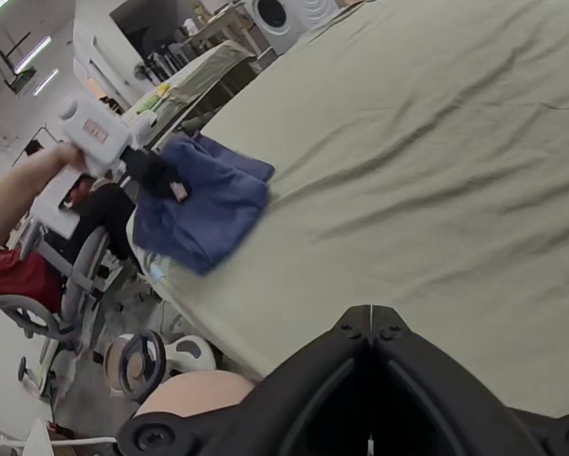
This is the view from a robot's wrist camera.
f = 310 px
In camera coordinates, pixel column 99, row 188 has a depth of 1346 millimeters.
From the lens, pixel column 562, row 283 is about 163 millimeters away.
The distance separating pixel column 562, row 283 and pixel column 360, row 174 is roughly 259 millimeters.
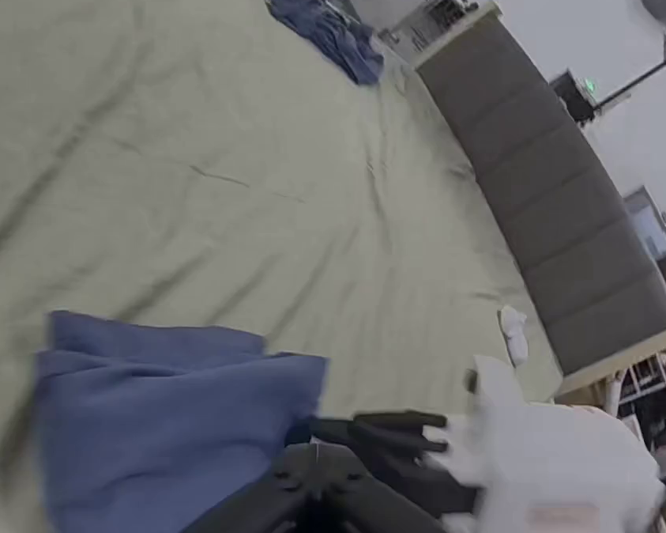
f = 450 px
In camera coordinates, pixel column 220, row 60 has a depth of 541 millimeters.
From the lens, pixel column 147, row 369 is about 246 millimeters away.
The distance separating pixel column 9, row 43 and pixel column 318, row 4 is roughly 714 millimeters.
